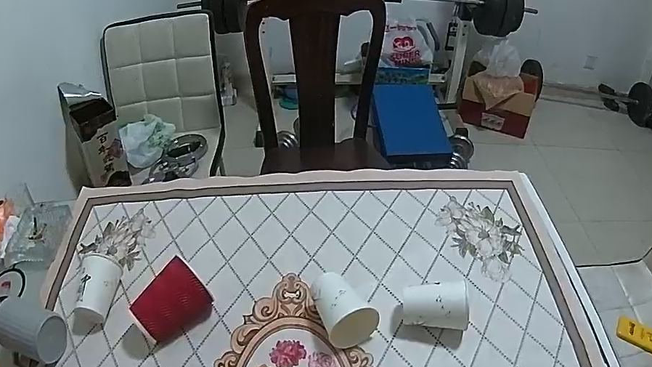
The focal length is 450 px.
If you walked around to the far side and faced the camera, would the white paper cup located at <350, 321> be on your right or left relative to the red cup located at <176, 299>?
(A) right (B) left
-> B
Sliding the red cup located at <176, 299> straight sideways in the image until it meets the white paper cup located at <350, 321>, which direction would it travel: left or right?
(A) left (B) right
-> B
